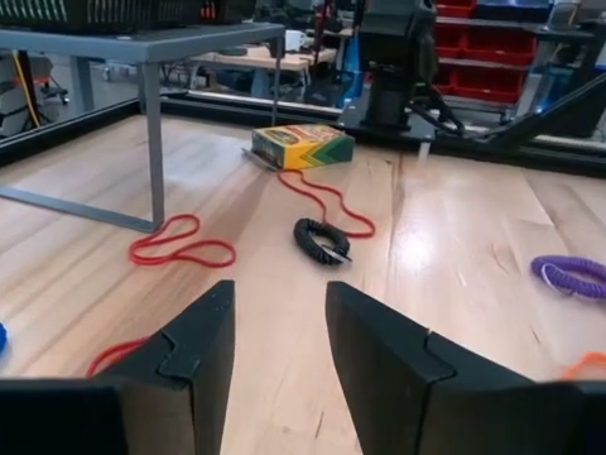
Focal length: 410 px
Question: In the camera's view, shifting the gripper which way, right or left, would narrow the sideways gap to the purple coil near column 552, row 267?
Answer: right

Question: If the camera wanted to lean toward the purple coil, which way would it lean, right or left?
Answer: right

